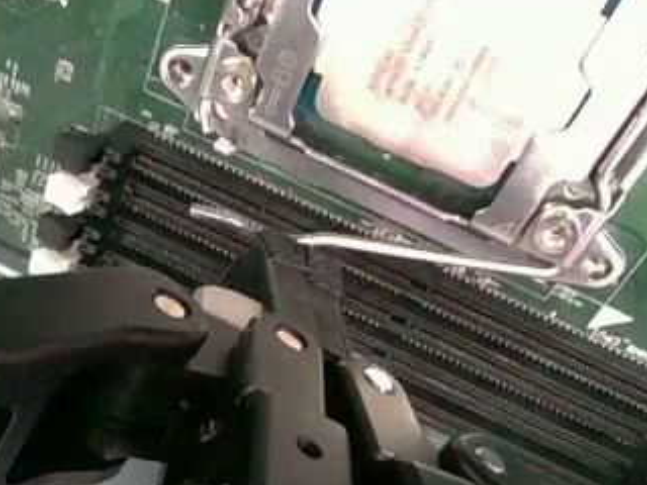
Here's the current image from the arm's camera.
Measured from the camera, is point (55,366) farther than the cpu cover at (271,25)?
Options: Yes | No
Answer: No
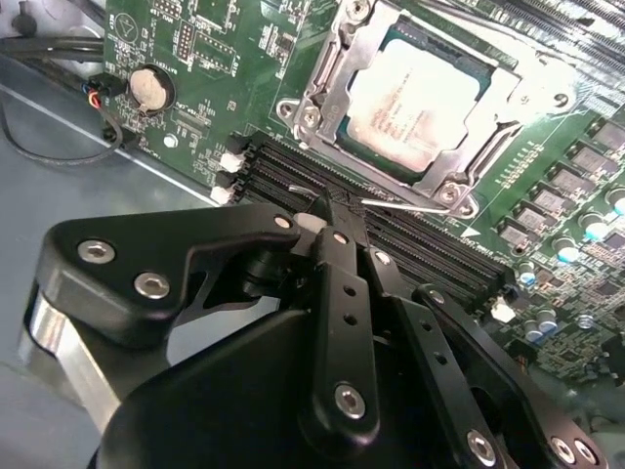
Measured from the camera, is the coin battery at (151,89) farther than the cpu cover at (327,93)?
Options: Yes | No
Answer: Yes
